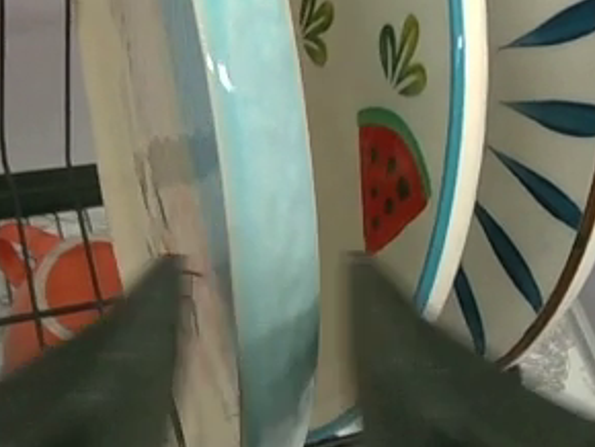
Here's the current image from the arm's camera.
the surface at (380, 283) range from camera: 126 millimetres.
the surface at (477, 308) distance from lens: 224 millimetres.
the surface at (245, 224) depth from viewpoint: 118 millimetres.
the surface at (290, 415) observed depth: 137 millimetres.
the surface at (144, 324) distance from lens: 108 millimetres.
